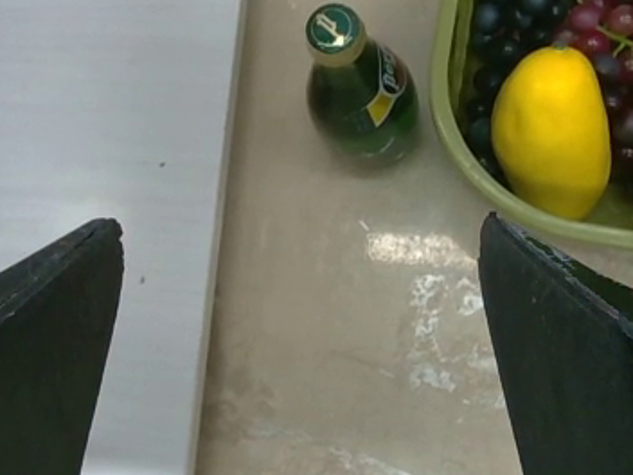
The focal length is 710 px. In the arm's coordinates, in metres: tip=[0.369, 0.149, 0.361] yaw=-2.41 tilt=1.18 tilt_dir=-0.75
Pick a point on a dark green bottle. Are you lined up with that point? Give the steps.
Dark green bottle: pixel (358, 83)
Going straight down, the gripper lands at: (411, 320)
Offset right in the picture ~ -0.011 m
Offset up in the picture ~ 0.111 m
Picture right, in the arm's axes = (cos(yaw), sin(yaw)) = (cos(-2.41), sin(-2.41)) = (-0.744, -0.668)
Picture up, in the arm's axes = (-sin(yaw), cos(yaw)) = (0.668, -0.744)
Move = offset right * picture right + offset up * picture up = -0.011 * (-0.744, -0.668) + 0.111 * (0.668, -0.744) = (0.082, -0.075) m
Target = tip + move = (0.369, 0.149) + (0.082, -0.075) = (0.451, 0.074) m
Length of the move = sqrt(0.082**2 + (-0.075)**2) = 0.111 m
Lined up (within 0.02 m)? 0.111 >= 0.02, so no
